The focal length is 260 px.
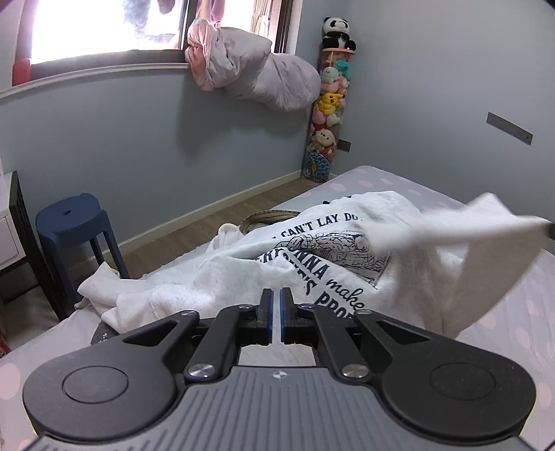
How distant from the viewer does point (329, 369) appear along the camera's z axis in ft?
0.196

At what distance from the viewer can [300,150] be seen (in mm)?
1958

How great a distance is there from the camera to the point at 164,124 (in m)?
0.995

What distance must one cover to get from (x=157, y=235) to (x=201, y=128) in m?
0.577

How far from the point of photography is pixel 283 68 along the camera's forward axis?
129.2 cm

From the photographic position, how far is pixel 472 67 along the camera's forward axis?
1.190 metres

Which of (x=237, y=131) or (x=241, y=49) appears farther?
(x=237, y=131)

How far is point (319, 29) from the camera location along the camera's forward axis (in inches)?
59.45

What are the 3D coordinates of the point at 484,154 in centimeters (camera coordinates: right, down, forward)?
(149.0, -52.4, 138.8)

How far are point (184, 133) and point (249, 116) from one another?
432 millimetres

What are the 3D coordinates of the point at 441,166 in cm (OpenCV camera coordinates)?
(120.4, -43.8, 161.3)

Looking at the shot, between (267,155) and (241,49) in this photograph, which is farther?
(267,155)

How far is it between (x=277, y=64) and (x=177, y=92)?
24.54 inches

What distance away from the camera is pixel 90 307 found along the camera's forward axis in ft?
1.153

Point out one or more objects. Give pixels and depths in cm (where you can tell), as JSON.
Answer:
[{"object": "dotted bed", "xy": [505, 313]}, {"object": "blue stool", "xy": [73, 222], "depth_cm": 58.7}, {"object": "sweatshirt", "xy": [278, 264]}]

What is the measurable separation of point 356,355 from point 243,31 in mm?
1242

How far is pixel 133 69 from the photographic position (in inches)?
30.13

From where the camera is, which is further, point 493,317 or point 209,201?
point 209,201
